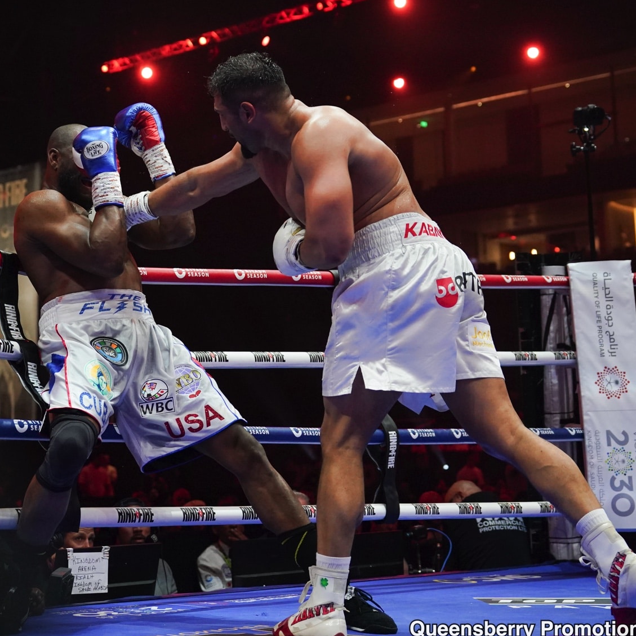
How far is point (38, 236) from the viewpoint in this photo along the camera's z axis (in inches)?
82.6

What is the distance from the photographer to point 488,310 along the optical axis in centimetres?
967

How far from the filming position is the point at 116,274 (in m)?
2.09

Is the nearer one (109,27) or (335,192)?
(335,192)

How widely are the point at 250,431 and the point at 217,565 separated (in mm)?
2305

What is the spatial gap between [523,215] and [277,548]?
7381 millimetres

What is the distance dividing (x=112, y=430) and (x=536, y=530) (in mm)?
1755

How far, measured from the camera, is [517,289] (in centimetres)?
320

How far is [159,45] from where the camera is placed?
29.1 feet

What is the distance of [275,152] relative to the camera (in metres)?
1.95

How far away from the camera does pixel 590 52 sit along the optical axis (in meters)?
9.38

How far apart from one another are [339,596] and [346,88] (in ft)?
27.9

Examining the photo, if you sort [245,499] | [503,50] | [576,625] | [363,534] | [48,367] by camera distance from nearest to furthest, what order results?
[576,625]
[48,367]
[363,534]
[245,499]
[503,50]

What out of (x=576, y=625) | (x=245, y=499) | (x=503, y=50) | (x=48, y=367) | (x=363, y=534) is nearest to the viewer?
(x=576, y=625)

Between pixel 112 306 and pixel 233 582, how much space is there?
4.58 ft

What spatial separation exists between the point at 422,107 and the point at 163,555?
7.46 meters

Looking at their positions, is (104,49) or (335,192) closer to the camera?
(335,192)

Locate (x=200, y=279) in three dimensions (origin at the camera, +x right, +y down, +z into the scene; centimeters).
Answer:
(-34, -11, 247)

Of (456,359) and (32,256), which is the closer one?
(456,359)

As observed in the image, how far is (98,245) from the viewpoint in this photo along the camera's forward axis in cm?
204

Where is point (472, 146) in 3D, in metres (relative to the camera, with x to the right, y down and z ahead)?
(1.88, -2.09, 10.22)

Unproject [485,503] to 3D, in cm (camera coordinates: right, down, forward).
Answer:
(53, 59, 269)

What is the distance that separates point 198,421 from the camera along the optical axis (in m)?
2.09
